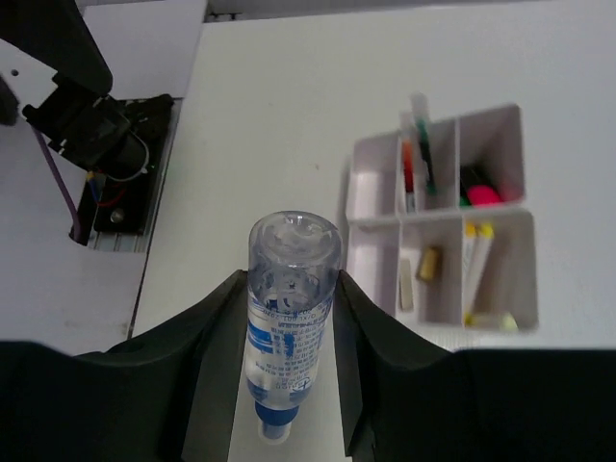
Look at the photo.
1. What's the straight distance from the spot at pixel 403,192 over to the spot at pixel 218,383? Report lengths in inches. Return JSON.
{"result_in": 13.0}
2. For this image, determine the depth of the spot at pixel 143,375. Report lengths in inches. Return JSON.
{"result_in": 2.0}
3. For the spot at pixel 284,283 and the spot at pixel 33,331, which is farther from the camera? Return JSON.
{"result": "spot at pixel 33,331"}
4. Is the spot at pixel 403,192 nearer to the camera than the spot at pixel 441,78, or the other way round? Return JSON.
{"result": "spot at pixel 403,192"}
